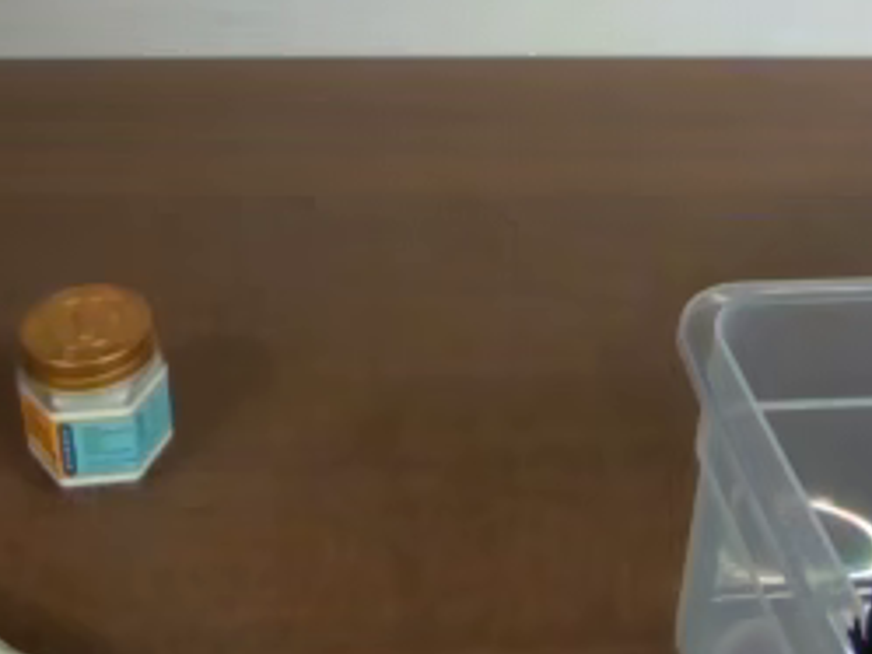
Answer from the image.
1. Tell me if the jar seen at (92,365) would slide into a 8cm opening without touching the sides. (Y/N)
Y
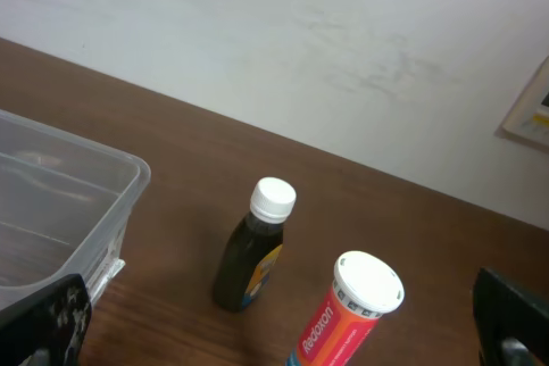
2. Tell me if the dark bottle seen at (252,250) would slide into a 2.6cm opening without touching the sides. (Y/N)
N
